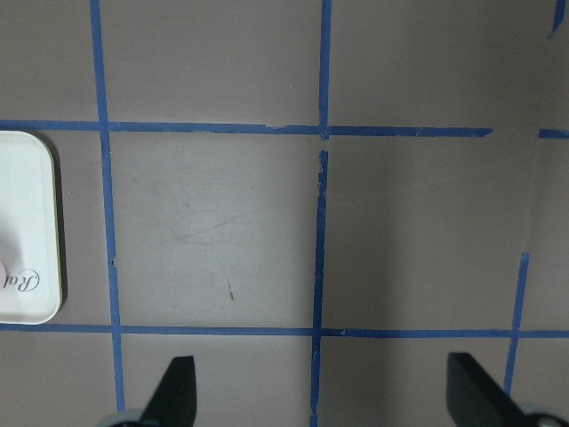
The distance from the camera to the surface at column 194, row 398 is 14.4 cm.
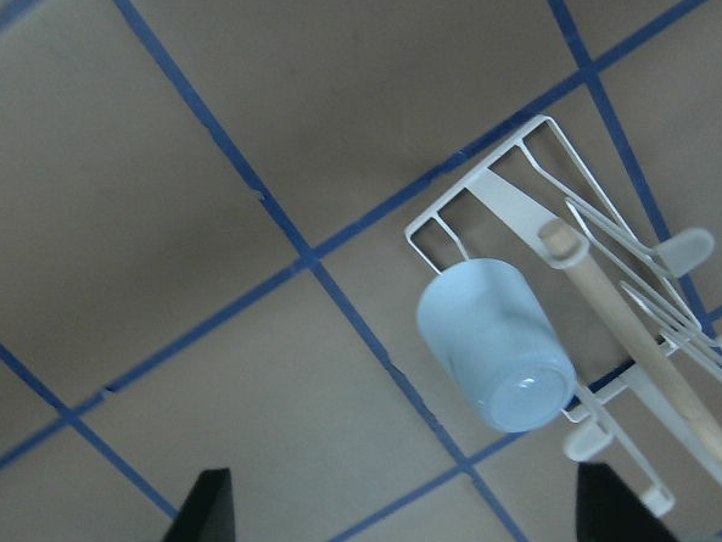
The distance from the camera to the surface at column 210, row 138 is 40.0 cm.
